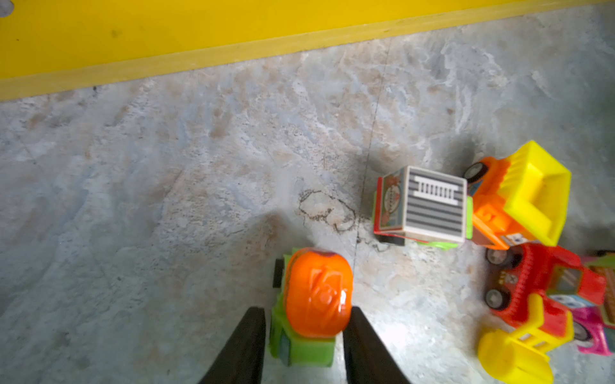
The orange vehicle at [520, 186] sits 11.4cm from the gripper's fingertips.
